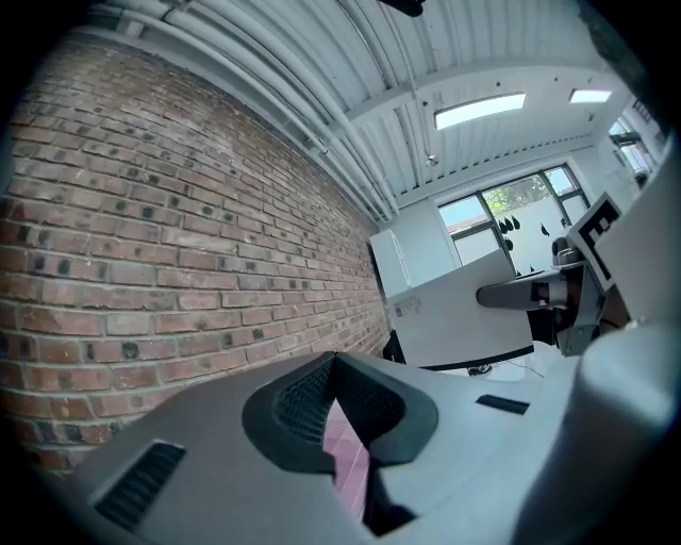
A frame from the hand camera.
The spot at (470, 244) appears at a camera distance of 2.41 meters.
Of the spot at (350, 340) and the spot at (428, 190), the camera is farther from the spot at (428, 190).
Of the two, the spot at (382, 311) and the spot at (256, 158), the farther is the spot at (382, 311).
Measured in 3D, the distance from the spot at (382, 311) to the spot at (428, 190) is 2.32 meters.
Measured from the camera, the spot at (308, 244) is 0.86 meters away.
Measured point to point, the spot at (256, 158) and the spot at (470, 244) are 3.30 meters apart.
